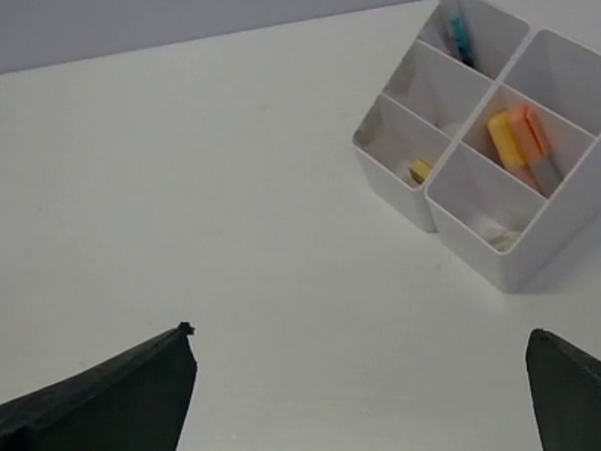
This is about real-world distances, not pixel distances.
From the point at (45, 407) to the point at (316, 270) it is 459mm.
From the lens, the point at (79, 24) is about 851mm away.
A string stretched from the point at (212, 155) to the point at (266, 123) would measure 70mm.
